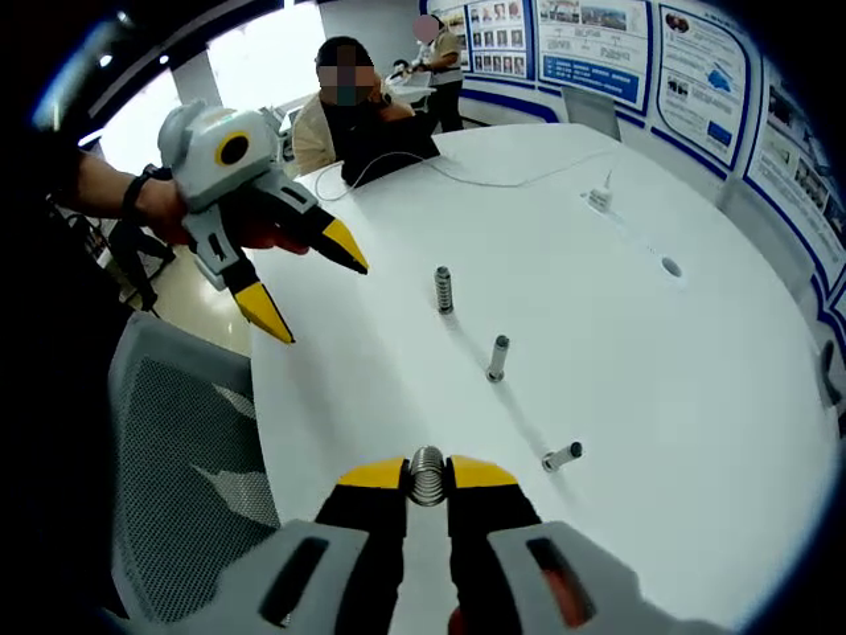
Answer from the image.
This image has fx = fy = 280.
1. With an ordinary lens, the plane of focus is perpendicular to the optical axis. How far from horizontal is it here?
Approx. 37 degrees
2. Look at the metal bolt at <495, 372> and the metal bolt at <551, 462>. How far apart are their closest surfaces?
Approx. 8 centimeters
